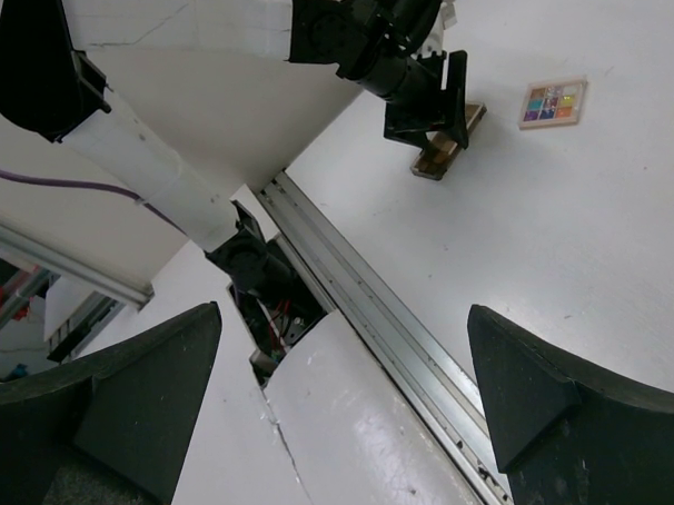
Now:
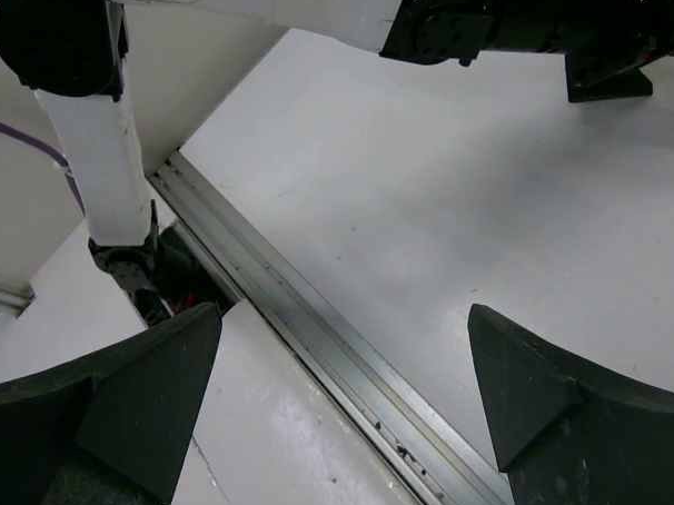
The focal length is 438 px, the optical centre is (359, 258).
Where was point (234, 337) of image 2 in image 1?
[324, 345]
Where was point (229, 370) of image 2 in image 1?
[318, 375]
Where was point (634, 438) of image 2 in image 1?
on the gripper
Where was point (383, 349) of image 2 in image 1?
[469, 369]
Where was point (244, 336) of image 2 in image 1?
[334, 345]
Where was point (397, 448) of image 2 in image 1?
[478, 469]
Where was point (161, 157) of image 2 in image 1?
[268, 176]
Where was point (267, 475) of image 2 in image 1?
[348, 479]
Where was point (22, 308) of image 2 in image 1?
[143, 304]
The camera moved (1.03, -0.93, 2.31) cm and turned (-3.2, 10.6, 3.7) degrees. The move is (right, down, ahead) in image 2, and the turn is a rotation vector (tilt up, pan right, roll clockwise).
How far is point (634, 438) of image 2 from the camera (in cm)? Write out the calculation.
Match in image 1: it moves with the camera, so can't triangulate
Depth by eye ~ 6.0 cm
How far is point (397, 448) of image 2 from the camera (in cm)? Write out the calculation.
Match in image 1: (478, 469)
Lens distortion: small
Corrected for the turn = (478, 469) rotated by (3.2, -10.6, -3.7) degrees = (404, 428)
Disparity in y = 428 - 448 = -20 px
Pixels from centre = 428 - 258 = 170 px
Depth = (focal length * move down - pixels from centre * move ahead) / disparity = (438 * (-0.93) - 170 * 2.31) / (-20) = (-407.34 - 392.7) / (-20) = -800.04 / (-20) = 40.0 cm
